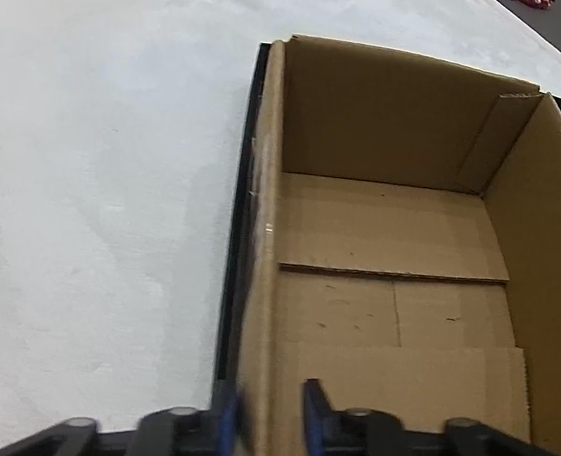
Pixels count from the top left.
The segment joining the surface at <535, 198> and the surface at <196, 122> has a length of 23.1 centimeters.
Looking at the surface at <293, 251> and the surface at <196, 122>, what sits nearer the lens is the surface at <293, 251>.
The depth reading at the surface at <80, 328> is 22.7 centimeters.
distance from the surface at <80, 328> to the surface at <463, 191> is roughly 24.4 centimeters
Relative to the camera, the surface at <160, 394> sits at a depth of 21.1 centimeters.
